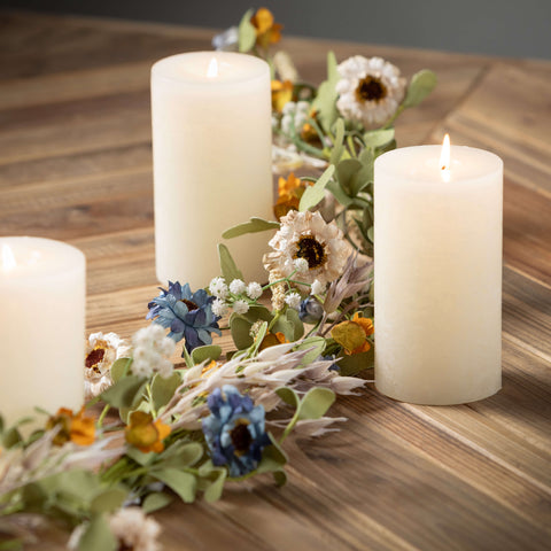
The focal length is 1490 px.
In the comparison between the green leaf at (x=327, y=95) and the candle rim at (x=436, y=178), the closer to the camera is the candle rim.
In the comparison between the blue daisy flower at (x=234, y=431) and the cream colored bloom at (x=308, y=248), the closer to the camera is the blue daisy flower.
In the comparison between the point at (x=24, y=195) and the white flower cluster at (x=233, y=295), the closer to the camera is the white flower cluster at (x=233, y=295).
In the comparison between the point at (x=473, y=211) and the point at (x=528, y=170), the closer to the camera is the point at (x=473, y=211).
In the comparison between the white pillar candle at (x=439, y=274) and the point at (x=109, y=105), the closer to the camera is the white pillar candle at (x=439, y=274).
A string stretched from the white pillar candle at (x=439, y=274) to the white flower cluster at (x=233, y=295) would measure 13.2 cm.
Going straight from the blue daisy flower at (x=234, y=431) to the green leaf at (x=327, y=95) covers 44.3 cm.
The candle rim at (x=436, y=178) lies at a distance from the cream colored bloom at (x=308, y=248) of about 11.0 cm.
